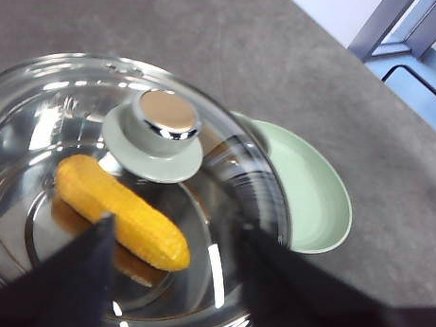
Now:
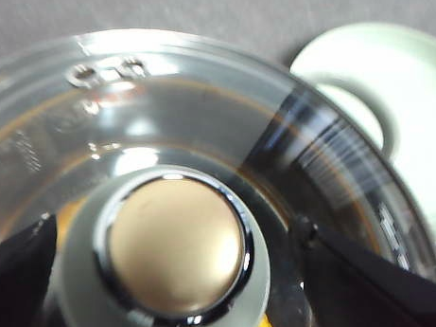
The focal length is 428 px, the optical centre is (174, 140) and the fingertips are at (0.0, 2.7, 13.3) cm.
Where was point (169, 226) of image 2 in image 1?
[166, 103]
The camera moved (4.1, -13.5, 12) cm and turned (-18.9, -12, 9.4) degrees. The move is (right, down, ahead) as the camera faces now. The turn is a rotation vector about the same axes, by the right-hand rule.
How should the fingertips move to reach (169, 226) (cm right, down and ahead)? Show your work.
Same point in image 1: (166, 103)
Lens distortion: small
Corrected for the turn = (166, 103) rotated by (18.9, 12, -9.4) degrees = (241, -57)
Shift in y = -57 - 226 = -283 px
Pixels from centre = -57 - 140 = -197 px
Depth = (focal length × move down - pixels from centre × move ahead) / shift = (428 × (-13.5) - (-197) × 12) / (-283) = (-5778 - (-2364)) / (-283) = -3414 / (-283) = 12.1 cm
Right of the camera = (x - centre x) × depth / focal length = (169 - 174) × 12.1 / 428 = -0.1 cm
Down from the camera = (y - centre y) × depth / focal length = (226 - 140) × 12.1 / 428 = 2.4 cm
From the fingertips = (right, down, depth) - fingertips = (-0.1, 2.4, 12.1) - (0.0, 2.7, 13.3) = (-0.1, -0.3, -1.2) cm
Between the fingers? yes
